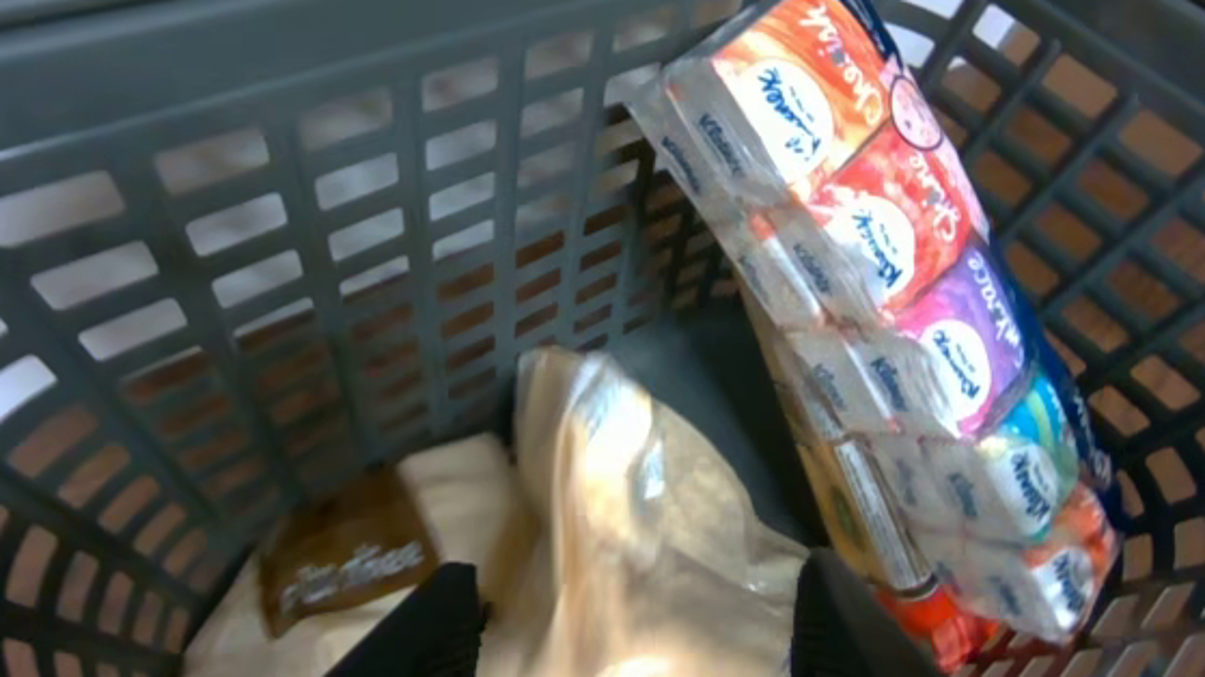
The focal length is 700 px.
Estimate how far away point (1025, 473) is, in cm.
24.3
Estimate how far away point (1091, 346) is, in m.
0.282
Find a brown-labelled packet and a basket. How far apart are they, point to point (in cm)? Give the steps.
Brown-labelled packet: at (350, 553), depth: about 28.1 cm
Basket: at (281, 186), depth: about 19.0 cm
Gap in the image plane: about 12.6 cm
Depth gap = 28.1 - 19.0 = 9.1 cm
Distance = sqrt(gap in the image plane^2 + depth gap^2) = sqrt(12.6^2 + 9.1^2) = 15.5 cm
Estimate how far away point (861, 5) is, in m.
0.224
